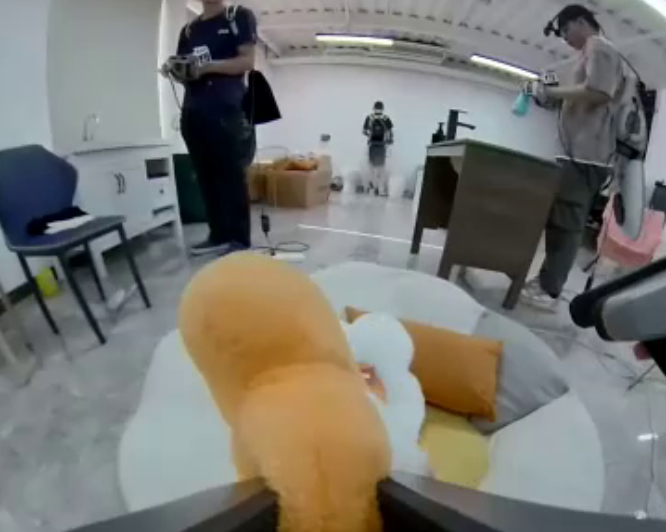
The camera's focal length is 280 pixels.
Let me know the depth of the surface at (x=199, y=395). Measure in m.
0.39 m or so.

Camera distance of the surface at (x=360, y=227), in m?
About 2.70 m from the camera.

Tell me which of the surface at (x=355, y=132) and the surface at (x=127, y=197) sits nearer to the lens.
The surface at (x=127, y=197), it seems.

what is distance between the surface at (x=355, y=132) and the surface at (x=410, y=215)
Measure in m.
The distance is about 2.26 m.

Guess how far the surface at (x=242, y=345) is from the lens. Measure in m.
0.11 m or so.

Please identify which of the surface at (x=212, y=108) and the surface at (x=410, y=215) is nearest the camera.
It's the surface at (x=212, y=108).

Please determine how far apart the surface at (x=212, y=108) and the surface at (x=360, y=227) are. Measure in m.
Straight line: 1.66 m.

